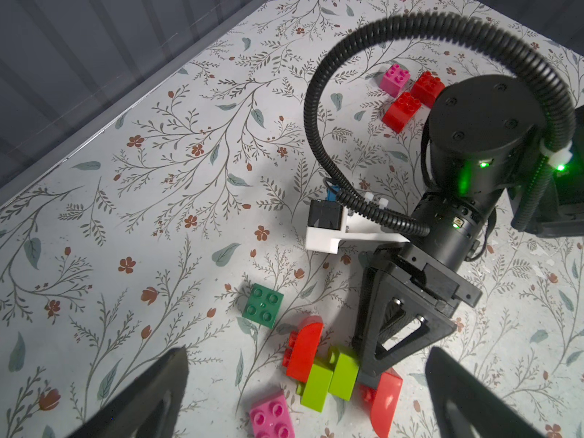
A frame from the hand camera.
<question>Does the right half of the photo contain more or less of the pink brick seen at (395, 78) than the left half?
(A) more
(B) less</question>
<answer>(A)</answer>
<question>To move the pink brick seen at (395, 78) closer to the middle of the picture, which way would it have to go, left or right?
(A) right
(B) left</question>
<answer>(B)</answer>
<question>Switching sharp focus from the pink brick seen at (395, 78) to the dark green brick seen at (261, 309), should the focus distance move nearer or farther?
(A) farther
(B) nearer</question>
<answer>(B)</answer>
<question>In a Cartesian frame with y pointing up over the image, would subtracting the y of the pink brick seen at (395, 78) from the y of the dark green brick seen at (261, 309) give a negative or positive number?
(A) negative
(B) positive</question>
<answer>(A)</answer>
